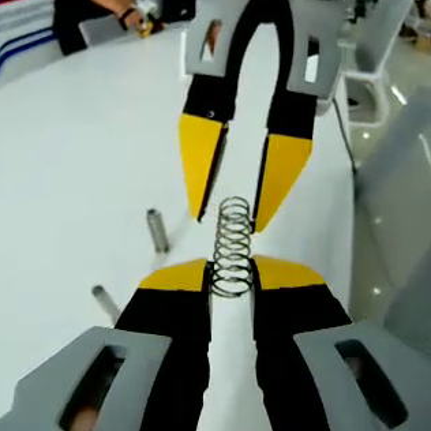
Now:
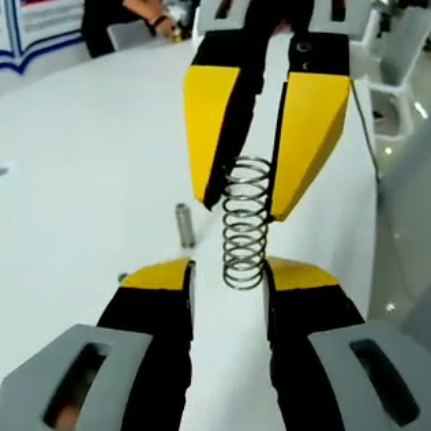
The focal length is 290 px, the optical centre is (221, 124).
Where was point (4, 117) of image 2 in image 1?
out of view
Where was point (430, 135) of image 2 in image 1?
[408, 128]
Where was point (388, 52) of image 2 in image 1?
[363, 39]
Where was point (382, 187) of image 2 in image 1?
[359, 177]
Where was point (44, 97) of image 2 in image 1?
[18, 99]
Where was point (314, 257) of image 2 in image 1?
[293, 251]
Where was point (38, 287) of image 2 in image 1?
[23, 295]
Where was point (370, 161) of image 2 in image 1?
[346, 154]
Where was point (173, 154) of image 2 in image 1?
[148, 152]
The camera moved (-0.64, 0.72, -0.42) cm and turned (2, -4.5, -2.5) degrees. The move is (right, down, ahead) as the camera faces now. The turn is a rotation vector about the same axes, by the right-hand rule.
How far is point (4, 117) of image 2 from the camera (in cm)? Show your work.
In image 1: out of view, so can't triangulate
Estimated depth ≈ 66.0 cm
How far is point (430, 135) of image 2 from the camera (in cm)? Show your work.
In image 1: (408, 128)
Lens distortion: too large to triangulate
Estimated depth ≈ 29.7 cm
